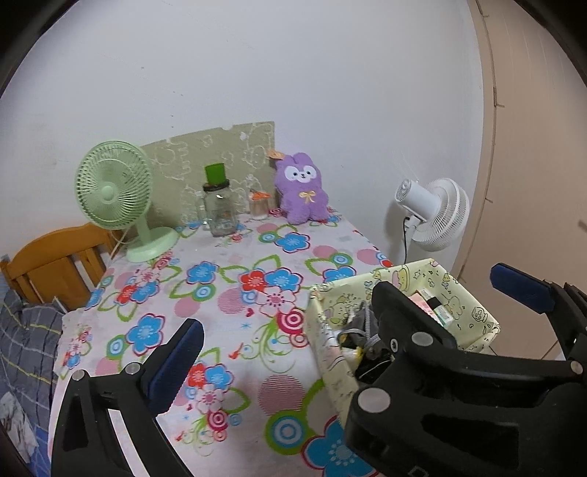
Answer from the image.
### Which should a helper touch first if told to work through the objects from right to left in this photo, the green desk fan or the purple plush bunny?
the purple plush bunny

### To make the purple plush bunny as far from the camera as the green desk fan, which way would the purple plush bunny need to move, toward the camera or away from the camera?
toward the camera

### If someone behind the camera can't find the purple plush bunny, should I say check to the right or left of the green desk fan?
right

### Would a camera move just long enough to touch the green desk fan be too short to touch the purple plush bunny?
yes

